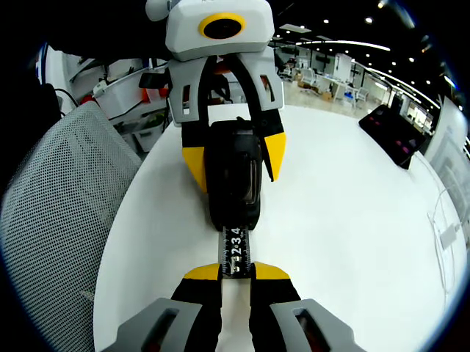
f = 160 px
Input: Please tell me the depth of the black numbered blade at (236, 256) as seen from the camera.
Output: 12 centimetres
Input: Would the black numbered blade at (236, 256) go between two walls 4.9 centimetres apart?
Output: Yep
